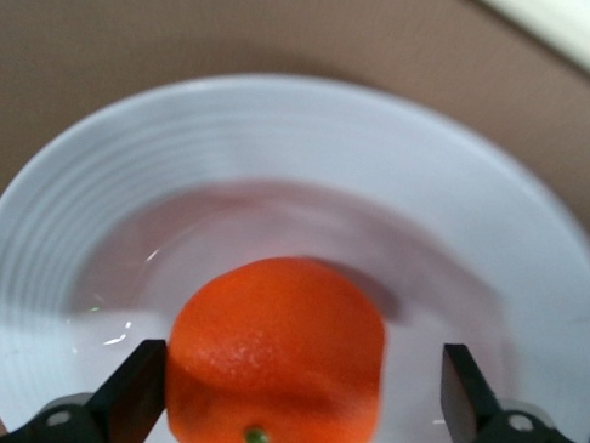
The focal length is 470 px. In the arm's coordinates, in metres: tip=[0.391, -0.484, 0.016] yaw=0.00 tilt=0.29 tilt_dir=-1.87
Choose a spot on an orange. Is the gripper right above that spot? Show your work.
Orange: at (272, 364)
Spot straight below the gripper: (305, 369)
Error right in the picture ≈ -0.004 m
Error up in the picture ≈ 0.026 m
Picture right, in the arm's axes = (cos(yaw), sin(yaw)) = (cos(0.00), sin(0.00)) = (1.000, 0.000)
Picture up, in the arm's axes = (-sin(yaw), cos(yaw)) = (0.000, 1.000)
Move = error right × picture right + error up × picture up = -0.004 × (1.000, 0.000) + 0.026 × (0.000, 1.000) = (-0.004, 0.026) m
Goal = tip + move = (0.391, -0.484) + (-0.004, 0.026) = (0.387, -0.458) m
Distance to move = √((-0.004)² + 0.026²) = 0.026 m
Lined up (within 0.02 m)? 0.026 ≥ 0.02, so no
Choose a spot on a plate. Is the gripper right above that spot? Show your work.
Plate: at (515, 261)
Spot straight below the gripper: (305, 369)
Error right in the picture ≈ 0.066 m
Error up in the picture ≈ 0.046 m
Picture right, in the arm's axes = (cos(yaw), sin(yaw)) = (cos(0.00), sin(0.00)) = (1.000, 0.000)
Picture up, in the arm's axes = (-sin(yaw), cos(yaw)) = (0.000, 1.000)
Move = error right × picture right + error up × picture up = 0.066 × (1.000, 0.000) + 0.046 × (0.000, 1.000) = (0.066, 0.046) m
Goal = tip + move = (0.391, -0.484) + (0.066, 0.046) = (0.457, -0.438) m
Distance to move = √(0.066² + 0.046²) = 0.080 m
Lined up (within 0.02 m)? 0.080 ≥ 0.02, so no
